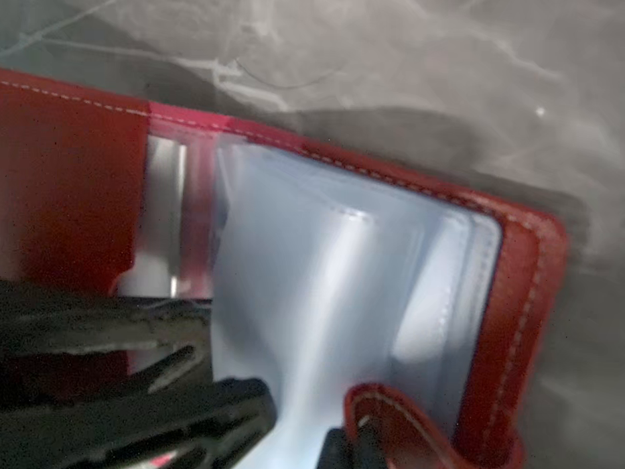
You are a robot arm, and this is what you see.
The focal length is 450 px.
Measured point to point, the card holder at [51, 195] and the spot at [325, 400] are 8 centimeters apart.
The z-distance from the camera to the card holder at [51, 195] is 11 centimeters.
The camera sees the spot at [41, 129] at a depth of 11 centimeters.
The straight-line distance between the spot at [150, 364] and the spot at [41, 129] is 6 centimeters.
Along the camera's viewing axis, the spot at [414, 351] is 10 centimeters out.
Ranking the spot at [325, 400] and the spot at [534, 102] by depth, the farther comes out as the spot at [325, 400].
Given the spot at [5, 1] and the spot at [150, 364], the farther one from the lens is the spot at [5, 1].
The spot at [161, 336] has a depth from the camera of 11 centimeters.
